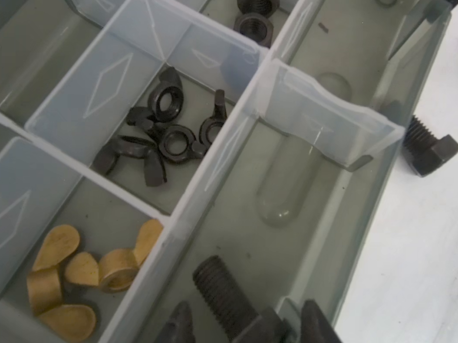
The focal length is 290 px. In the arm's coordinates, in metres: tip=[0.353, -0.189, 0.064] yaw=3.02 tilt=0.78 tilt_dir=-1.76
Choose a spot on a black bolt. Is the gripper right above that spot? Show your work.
Black bolt: pixel (429, 151)
Where the gripper would land: (240, 303)
Gap right in the picture ≈ 0.100 m
Gap up in the picture ≈ 0.066 m
Picture right, in the arm's axes = (cos(yaw), sin(yaw)) = (cos(3.02), sin(3.02)) = (-0.993, 0.121)
Picture up, in the arm's axes = (-sin(yaw), cos(yaw)) = (-0.121, -0.993)
Move = gap right × picture right + gap up × picture up = 0.100 × (-0.993, 0.121) + 0.066 × (-0.121, -0.993) = (-0.107, -0.053) m
Target = tip + move = (0.353, -0.189) + (-0.107, -0.053) = (0.246, -0.242) m
Length of the move = √((-0.107)² + (-0.053)²) = 0.119 m
Lined up (within 0.02 m)? 0.119 ≥ 0.02, so no
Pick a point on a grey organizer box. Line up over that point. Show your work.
Grey organizer box: pixel (291, 262)
Where the gripper would land: (240, 303)
Gap right in the picture ≈ 0.027 m
Gap up in the picture ≈ 0.014 m
Picture right, in the arm's axes = (cos(yaw), sin(yaw)) = (cos(3.02), sin(3.02)) = (-0.993, 0.121)
Picture up, in the arm's axes = (-sin(yaw), cos(yaw)) = (-0.121, -0.993)
Move = gap right × picture right + gap up × picture up = 0.027 × (-0.993, 0.121) + 0.014 × (-0.121, -0.993) = (-0.029, -0.011) m
Target = tip + move = (0.353, -0.189) + (-0.029, -0.011) = (0.324, -0.200) m
Length of the move = √((-0.029)² + (-0.011)²) = 0.031 m
Lined up already (within 0.02 m)? 0.031 ≥ 0.02, so no
